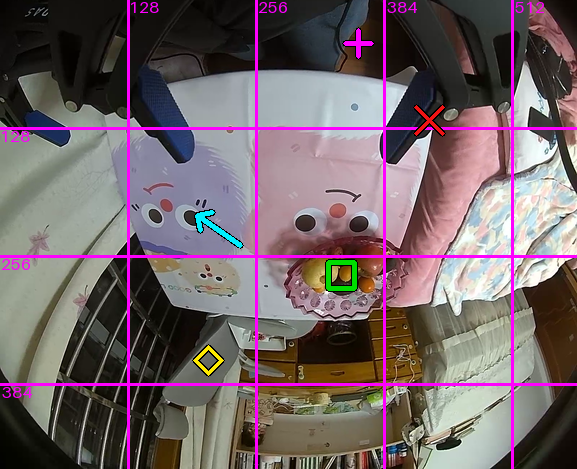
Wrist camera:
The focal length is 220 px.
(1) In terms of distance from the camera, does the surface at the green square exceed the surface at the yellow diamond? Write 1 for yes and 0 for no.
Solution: 0
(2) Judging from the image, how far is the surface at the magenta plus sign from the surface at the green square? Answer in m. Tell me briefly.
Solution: Estimated: 0.980 m.
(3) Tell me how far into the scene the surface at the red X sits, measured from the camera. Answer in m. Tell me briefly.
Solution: Close to 0.070 m.
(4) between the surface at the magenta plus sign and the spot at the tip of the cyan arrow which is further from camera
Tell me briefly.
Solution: The surface at the magenta plus sign.
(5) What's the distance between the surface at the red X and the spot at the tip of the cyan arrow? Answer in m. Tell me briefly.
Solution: Roughly 0.462 m in a straight line.
